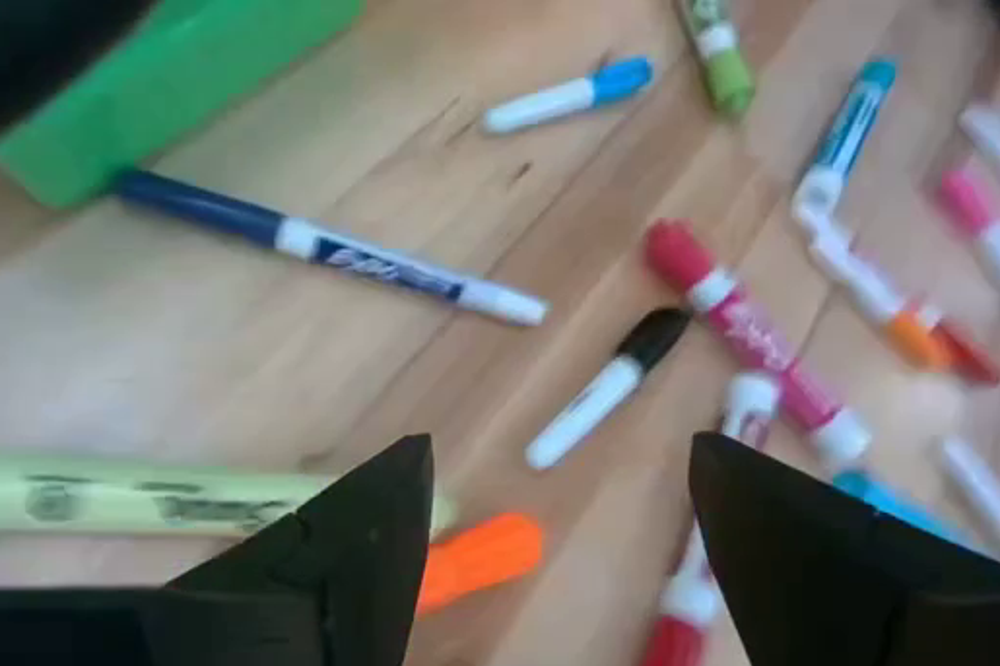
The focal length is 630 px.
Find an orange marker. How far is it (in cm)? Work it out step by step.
Pixel: (480, 556)
Opposite edges: (462, 531), (485, 586)
Span in the image = √((485 - 462)² + (586 - 531)²) = 60 px
Physical span ≈ 1.7 cm
Depth = focal length × physical span / span in the image = 630 × 1.7 / 60 = 17.9 cm
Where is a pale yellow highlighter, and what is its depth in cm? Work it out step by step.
Pixel: (117, 494)
Opposite edges: (124, 532), (126, 460)
Span in the image = √((126 - 124)² + (532 - 460)²) = 72 px
Physical span ≈ 1.8 cm
Depth = focal length × physical span / span in the image = 630 × 1.8 / 72 = 15.8 cm
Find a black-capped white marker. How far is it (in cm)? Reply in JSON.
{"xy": [604, 389], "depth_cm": 21.8}
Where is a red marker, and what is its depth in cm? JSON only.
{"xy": [752, 350], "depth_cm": 24.4}
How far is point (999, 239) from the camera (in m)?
0.34
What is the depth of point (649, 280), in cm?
25.1
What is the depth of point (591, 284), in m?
0.24
